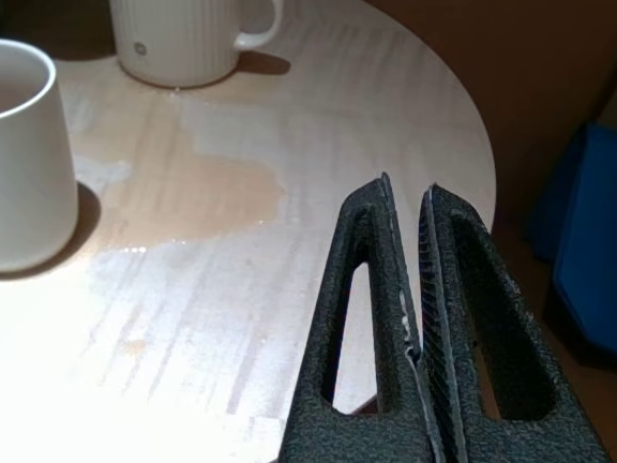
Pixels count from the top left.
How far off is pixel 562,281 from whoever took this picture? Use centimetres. Approx. 69.3 centimetres.
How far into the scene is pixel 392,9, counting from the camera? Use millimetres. Approx. 773 millimetres.
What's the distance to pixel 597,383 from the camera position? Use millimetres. Approx. 700 millimetres.
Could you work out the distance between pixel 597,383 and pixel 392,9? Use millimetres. Approx. 467 millimetres.
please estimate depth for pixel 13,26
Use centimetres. Approx. 57.7 centimetres.
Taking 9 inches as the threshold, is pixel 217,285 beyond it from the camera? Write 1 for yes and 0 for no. 1
